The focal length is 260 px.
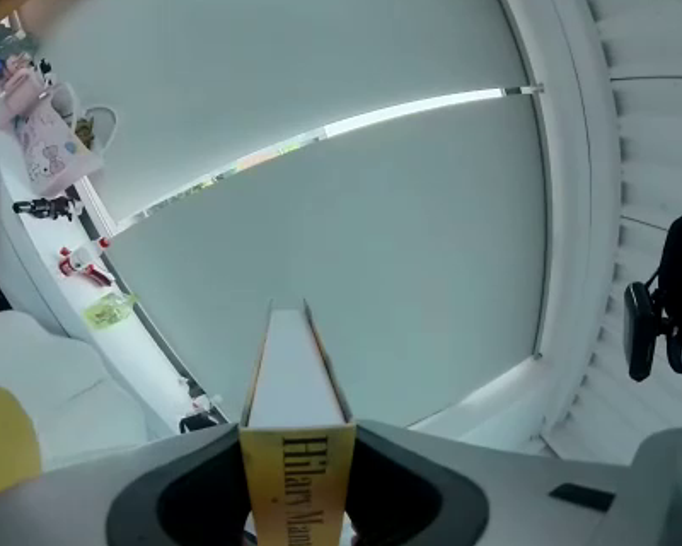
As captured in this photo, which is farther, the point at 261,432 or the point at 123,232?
the point at 123,232

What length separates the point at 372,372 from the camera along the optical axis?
1242 mm

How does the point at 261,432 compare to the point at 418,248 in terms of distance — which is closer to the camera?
the point at 261,432

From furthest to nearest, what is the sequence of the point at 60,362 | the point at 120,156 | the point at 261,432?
the point at 120,156, the point at 60,362, the point at 261,432

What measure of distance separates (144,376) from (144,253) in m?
0.52

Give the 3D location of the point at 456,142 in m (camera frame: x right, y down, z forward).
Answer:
(0.466, -0.517, 0.974)

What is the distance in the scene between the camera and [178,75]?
63.4 centimetres

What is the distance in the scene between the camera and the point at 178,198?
76.0 centimetres

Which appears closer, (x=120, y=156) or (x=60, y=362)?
(x=60, y=362)

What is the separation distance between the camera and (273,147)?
81.8 centimetres

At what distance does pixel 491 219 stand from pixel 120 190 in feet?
5.03

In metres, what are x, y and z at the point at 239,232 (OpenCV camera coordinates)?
(-0.341, -0.143, 0.831)

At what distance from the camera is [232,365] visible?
988 mm

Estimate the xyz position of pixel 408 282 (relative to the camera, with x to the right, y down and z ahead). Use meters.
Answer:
(0.289, 0.038, 1.114)

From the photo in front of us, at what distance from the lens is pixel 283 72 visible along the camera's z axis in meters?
0.73

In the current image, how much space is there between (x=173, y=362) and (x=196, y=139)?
2.918 ft

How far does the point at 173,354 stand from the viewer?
2.902ft

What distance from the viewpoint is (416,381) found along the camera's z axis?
4.504 ft

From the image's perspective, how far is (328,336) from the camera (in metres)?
1.08

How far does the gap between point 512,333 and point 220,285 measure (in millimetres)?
1671

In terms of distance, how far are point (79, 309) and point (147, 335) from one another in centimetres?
39.8

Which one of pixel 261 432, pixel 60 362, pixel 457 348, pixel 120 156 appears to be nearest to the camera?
pixel 261 432

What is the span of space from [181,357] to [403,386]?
115.0 centimetres
